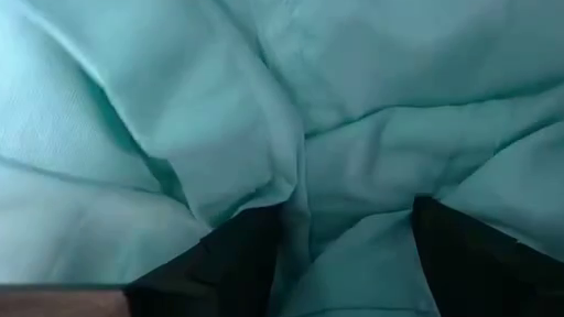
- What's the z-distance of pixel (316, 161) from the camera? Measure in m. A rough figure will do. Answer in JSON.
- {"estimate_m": 0.10}
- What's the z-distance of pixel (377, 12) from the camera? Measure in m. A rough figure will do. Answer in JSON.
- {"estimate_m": 0.09}
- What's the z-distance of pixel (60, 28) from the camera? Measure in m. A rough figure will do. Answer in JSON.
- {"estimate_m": 0.09}
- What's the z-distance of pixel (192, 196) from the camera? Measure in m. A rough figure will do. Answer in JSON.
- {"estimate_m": 0.10}
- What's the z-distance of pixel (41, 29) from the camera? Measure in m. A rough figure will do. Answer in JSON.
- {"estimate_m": 0.10}
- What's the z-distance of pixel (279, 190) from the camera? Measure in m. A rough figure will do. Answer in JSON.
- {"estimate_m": 0.10}
